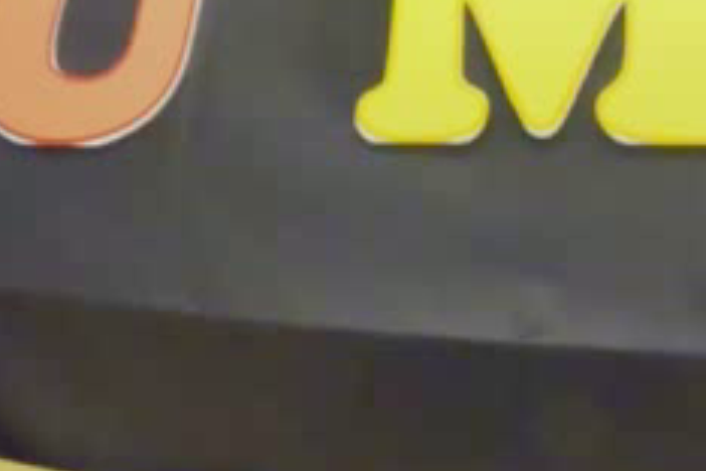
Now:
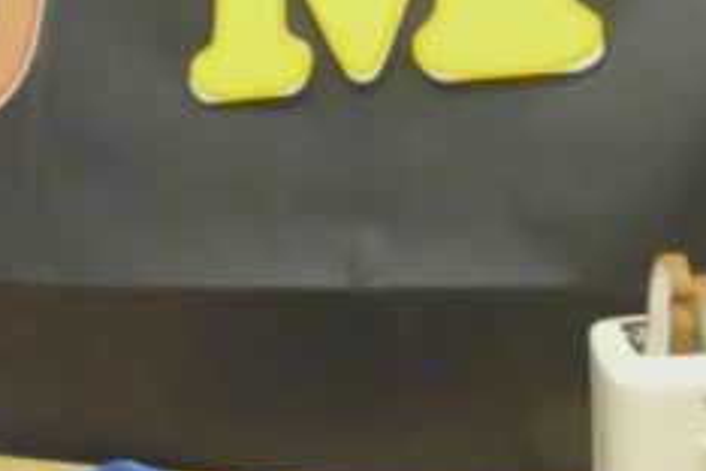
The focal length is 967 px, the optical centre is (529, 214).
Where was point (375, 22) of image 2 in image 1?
[558, 77]
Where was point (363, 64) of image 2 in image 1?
[542, 119]
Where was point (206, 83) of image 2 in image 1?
[373, 122]
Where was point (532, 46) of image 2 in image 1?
out of view
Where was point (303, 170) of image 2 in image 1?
[472, 219]
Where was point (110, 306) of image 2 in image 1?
[253, 340]
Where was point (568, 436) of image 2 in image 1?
out of view
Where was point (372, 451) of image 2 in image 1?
out of view
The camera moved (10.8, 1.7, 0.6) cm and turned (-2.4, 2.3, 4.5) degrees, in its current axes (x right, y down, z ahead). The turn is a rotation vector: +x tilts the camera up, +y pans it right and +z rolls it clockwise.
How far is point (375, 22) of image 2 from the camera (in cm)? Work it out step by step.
Match in image 1: (558, 77)
Lens distortion: too large to triangulate
Estimated depth: about 77.2 cm
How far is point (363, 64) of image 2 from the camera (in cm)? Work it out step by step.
Match in image 1: (542, 119)
Lens distortion: too large to triangulate
Estimated depth: about 77.2 cm
